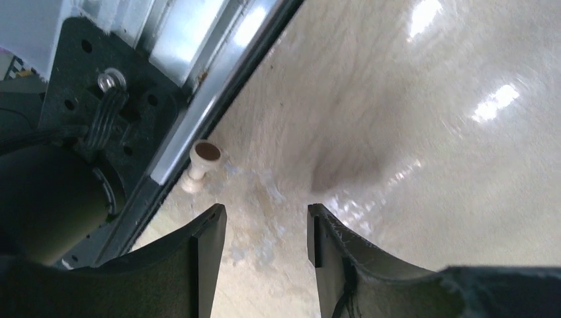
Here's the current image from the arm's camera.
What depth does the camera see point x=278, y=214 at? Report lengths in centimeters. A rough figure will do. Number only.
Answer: 17
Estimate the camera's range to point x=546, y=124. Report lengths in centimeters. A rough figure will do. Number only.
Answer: 12
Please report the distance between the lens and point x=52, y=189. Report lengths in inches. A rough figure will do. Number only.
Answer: 6
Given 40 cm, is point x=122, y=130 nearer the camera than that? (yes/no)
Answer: Yes
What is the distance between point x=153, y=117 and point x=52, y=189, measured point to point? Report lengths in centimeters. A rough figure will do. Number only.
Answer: 6
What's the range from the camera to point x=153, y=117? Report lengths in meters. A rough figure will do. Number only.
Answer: 0.16
